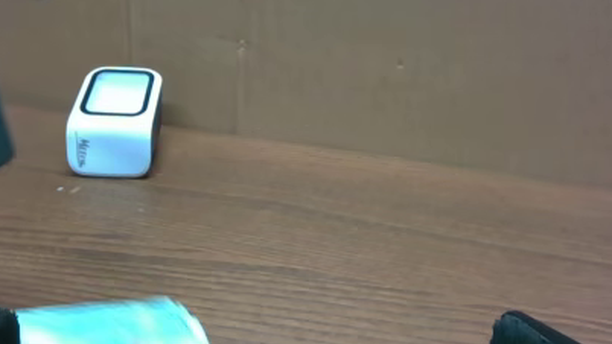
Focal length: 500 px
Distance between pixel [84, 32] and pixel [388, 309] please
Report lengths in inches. Roughly 20.2 in
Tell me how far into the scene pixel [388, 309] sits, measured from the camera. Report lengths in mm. Roughly 385 mm
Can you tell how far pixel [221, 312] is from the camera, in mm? Roughly 359 mm
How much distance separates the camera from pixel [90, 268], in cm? Roughly 38.2 cm
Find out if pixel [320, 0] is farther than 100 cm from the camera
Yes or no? No
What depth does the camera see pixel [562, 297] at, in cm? Roughly 42.4 cm
